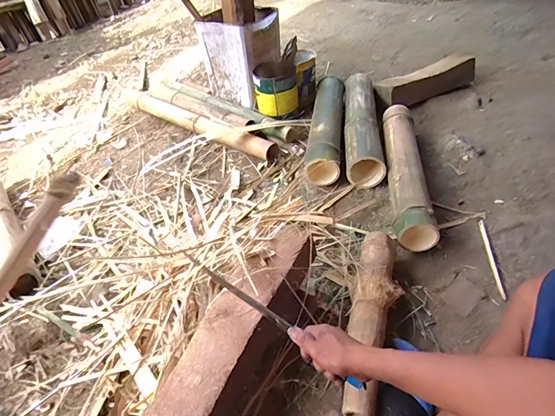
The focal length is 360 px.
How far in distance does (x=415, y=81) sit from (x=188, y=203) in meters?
1.077

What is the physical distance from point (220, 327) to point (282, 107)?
102.1 centimetres

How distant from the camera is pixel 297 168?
129.4 cm

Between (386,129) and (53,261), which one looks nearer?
(53,261)

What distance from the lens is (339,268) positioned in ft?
3.076

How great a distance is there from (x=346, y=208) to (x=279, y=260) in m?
0.450

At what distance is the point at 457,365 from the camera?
1.351 ft

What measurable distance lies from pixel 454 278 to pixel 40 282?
1.105 metres

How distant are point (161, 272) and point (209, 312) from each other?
0.245 meters

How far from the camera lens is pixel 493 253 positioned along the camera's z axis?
3.251ft

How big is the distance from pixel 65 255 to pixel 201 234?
44.5cm

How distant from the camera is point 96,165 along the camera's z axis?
4.711 ft

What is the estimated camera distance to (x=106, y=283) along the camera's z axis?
950mm

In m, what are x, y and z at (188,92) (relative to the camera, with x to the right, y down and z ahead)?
(-0.423, -0.545, 1.723)

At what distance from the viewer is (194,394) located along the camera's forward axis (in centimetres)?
63.8

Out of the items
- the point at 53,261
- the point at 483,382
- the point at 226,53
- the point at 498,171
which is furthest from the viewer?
the point at 226,53

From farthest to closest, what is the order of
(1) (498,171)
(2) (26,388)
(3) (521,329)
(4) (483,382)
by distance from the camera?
(1) (498,171)
(2) (26,388)
(3) (521,329)
(4) (483,382)

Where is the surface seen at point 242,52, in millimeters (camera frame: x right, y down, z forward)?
(-142, -628, 1477)

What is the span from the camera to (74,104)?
6.457 ft

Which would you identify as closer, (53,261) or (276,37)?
(53,261)

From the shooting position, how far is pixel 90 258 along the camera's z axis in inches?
42.31

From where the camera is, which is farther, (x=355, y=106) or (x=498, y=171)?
(x=355, y=106)

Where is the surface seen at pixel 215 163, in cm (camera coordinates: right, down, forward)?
(-23.9, -17.2, 141.2)
